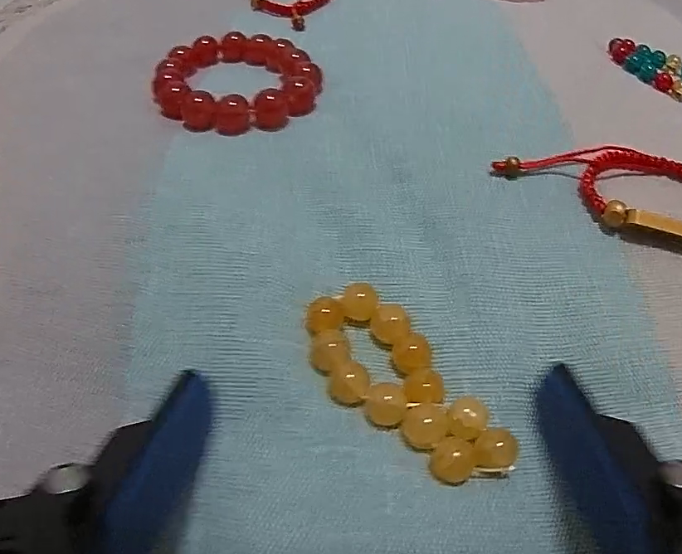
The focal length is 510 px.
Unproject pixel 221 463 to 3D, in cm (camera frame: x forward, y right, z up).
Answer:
(10.4, -2.6, -4.0)

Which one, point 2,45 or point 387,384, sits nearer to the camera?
point 387,384

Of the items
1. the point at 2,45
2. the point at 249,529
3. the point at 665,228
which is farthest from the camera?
the point at 2,45

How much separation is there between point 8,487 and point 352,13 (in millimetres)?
265

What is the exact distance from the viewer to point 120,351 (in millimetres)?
121

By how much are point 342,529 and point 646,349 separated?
0.088 m

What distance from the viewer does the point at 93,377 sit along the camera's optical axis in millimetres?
116

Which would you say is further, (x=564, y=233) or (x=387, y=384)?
(x=564, y=233)

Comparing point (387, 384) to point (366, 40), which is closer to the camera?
point (387, 384)

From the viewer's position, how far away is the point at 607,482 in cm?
7.5

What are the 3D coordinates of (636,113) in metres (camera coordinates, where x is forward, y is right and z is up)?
(0.184, 0.126, 0.069)

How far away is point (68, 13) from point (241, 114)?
239mm

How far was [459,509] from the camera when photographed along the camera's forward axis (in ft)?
0.315

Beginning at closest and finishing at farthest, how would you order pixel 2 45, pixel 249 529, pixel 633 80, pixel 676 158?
pixel 249 529 → pixel 676 158 → pixel 633 80 → pixel 2 45

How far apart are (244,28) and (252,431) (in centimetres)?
21.2

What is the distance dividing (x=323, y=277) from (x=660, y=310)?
0.309 ft

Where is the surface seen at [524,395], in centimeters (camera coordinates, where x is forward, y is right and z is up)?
(11.1, 4.2, -2.8)

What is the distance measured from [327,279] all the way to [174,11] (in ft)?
0.770

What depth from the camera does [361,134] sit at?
17.4cm

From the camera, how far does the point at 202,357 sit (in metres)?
0.120

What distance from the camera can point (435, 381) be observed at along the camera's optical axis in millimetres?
113

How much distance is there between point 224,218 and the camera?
149mm

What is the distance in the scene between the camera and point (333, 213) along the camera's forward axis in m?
0.149
